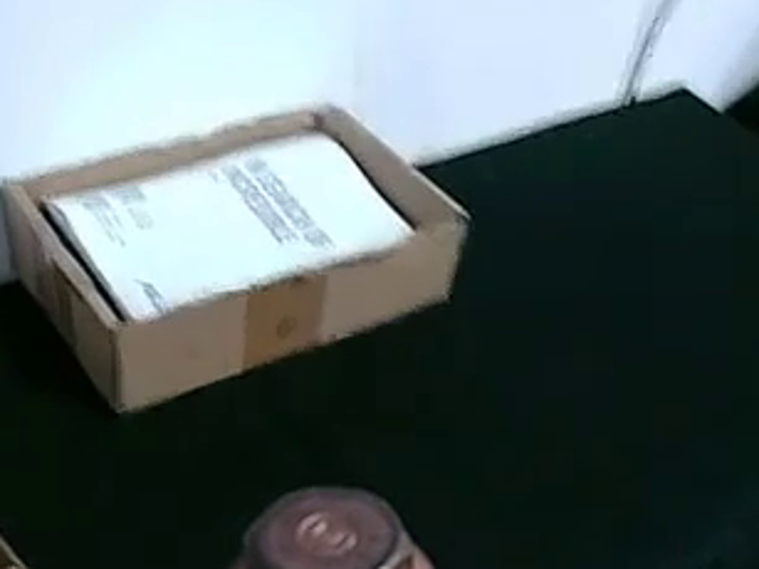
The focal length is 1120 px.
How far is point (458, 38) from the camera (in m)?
0.584
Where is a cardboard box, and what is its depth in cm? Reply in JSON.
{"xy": [154, 359], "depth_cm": 44.8}
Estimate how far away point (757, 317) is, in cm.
57.3
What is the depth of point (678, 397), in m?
0.523
